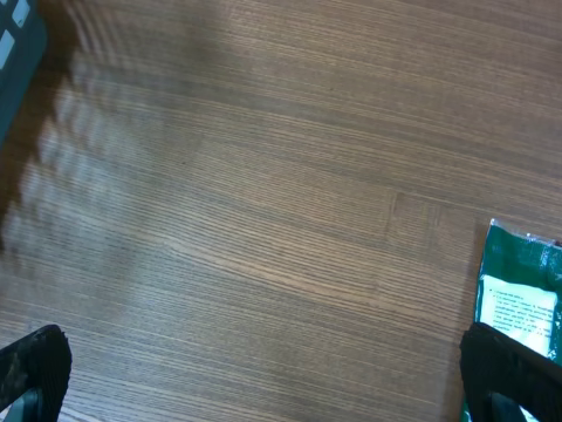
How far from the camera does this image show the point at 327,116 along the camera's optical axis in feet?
1.062

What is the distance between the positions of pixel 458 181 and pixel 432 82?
0.092m

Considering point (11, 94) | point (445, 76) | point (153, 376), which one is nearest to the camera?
point (153, 376)

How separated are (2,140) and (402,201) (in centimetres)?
32.5

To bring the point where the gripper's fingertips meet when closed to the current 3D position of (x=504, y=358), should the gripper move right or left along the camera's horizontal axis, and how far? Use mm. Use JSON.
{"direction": "right", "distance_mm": 50}

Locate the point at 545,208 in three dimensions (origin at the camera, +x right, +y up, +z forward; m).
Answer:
(0.217, 0.002, 0.317)

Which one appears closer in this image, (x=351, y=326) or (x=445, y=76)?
(x=351, y=326)

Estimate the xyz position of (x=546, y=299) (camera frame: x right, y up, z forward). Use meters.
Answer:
(0.197, -0.066, 0.287)

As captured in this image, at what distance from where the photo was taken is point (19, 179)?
292mm

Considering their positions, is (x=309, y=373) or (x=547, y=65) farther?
(x=547, y=65)

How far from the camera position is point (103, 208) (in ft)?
0.956

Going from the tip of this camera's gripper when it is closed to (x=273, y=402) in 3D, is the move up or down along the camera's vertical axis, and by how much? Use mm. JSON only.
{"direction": "down", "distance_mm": 101}

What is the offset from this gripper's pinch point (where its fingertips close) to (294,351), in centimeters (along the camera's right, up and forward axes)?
(1.4, -6.8, 18.1)

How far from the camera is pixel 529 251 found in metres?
0.305

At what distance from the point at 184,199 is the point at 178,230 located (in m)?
0.025

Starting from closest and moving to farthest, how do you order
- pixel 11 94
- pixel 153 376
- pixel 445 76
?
pixel 153 376 → pixel 11 94 → pixel 445 76

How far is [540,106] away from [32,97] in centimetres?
43.8

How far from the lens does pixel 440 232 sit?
30.6 cm

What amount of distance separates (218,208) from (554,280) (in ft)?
0.866

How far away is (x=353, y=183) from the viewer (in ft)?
1.020

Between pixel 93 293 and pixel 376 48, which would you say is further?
pixel 376 48

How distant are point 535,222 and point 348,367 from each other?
7.60 inches

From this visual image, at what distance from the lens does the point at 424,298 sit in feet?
0.959

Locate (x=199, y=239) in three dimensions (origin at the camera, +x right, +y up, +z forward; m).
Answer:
(-0.063, -0.022, 0.291)

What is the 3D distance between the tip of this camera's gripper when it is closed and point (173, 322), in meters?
0.201

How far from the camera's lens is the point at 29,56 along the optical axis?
0.978ft

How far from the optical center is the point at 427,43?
1.142ft
